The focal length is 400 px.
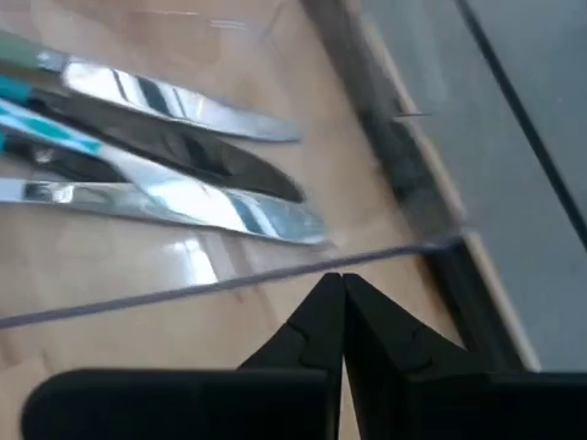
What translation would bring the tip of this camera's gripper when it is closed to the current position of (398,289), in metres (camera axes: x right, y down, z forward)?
(0.045, 0.020, 0.113)

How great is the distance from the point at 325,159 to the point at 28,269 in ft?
0.503

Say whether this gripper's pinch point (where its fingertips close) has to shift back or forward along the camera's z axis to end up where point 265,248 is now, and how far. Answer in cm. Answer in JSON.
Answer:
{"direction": "forward", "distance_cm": 9.5}

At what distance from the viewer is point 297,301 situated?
20.2 centimetres

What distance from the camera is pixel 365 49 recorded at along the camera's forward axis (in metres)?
0.247

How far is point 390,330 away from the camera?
2.81 inches

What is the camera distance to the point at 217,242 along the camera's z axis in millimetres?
197

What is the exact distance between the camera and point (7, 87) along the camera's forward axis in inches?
6.92

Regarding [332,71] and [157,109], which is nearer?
[157,109]

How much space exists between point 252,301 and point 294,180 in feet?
0.226

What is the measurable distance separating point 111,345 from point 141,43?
15.3 centimetres

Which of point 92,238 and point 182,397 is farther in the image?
point 92,238

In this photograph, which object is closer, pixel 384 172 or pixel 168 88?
pixel 168 88

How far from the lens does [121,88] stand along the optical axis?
199 mm

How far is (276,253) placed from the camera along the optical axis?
0.674ft

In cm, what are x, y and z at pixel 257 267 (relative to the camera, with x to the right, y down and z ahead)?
(-1.8, 2.4, 20.0)

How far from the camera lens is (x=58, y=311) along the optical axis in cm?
16.8

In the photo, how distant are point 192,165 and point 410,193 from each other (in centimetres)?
12.6

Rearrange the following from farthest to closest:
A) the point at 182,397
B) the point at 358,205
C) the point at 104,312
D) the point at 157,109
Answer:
the point at 358,205, the point at 157,109, the point at 104,312, the point at 182,397

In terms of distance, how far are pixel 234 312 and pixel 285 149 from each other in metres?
0.092

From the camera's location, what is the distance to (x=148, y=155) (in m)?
0.194

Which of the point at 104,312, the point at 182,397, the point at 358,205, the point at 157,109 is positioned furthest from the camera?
the point at 358,205

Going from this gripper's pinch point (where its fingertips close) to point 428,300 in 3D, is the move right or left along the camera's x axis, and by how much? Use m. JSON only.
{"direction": "right", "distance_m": 0.064}

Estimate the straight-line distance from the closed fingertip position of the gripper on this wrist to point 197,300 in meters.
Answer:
0.099

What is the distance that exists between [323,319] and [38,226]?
0.153 meters

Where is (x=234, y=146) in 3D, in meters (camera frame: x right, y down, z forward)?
(-0.031, -0.039, 0.213)

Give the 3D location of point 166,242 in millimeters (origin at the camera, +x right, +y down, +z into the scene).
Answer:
(-60, 11, 190)
